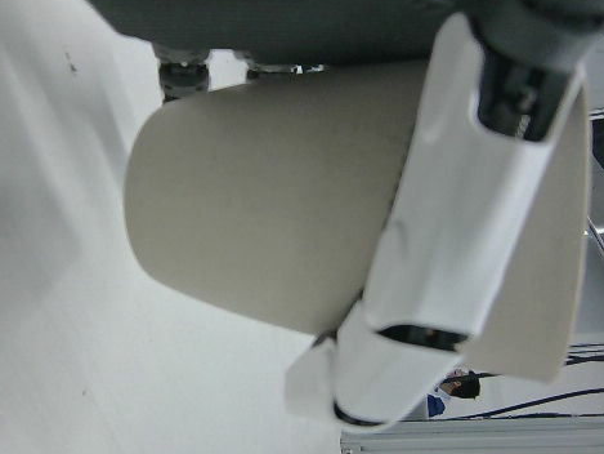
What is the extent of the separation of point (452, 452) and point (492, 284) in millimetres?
719

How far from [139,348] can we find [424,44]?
0.233m

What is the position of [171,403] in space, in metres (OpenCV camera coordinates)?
(-0.069, 0.093, 0.315)

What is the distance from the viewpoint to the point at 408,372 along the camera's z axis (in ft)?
0.319

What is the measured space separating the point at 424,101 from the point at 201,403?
0.305m

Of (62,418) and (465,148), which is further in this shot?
(62,418)

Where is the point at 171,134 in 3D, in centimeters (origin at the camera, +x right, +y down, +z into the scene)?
(-3.0, -2.1, 13.5)

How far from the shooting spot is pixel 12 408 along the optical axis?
198 mm

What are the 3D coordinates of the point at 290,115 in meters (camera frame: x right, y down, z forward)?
(-0.002, -0.022, 0.119)

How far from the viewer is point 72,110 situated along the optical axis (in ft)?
0.821

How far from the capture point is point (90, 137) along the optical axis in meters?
0.263

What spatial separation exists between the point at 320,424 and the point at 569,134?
613mm

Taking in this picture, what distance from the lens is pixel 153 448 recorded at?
292 millimetres

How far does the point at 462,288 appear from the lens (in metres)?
0.086

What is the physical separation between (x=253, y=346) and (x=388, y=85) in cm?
37.1

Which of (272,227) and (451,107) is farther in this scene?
(272,227)

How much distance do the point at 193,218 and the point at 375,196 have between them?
0.136 feet

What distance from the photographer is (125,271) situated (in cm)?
28.1

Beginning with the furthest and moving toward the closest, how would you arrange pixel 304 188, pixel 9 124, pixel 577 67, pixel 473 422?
1. pixel 473 422
2. pixel 9 124
3. pixel 304 188
4. pixel 577 67

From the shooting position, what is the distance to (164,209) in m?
0.132

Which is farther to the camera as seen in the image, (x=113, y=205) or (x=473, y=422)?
(x=473, y=422)

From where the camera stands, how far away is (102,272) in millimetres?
261

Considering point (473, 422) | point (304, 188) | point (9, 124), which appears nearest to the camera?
point (304, 188)
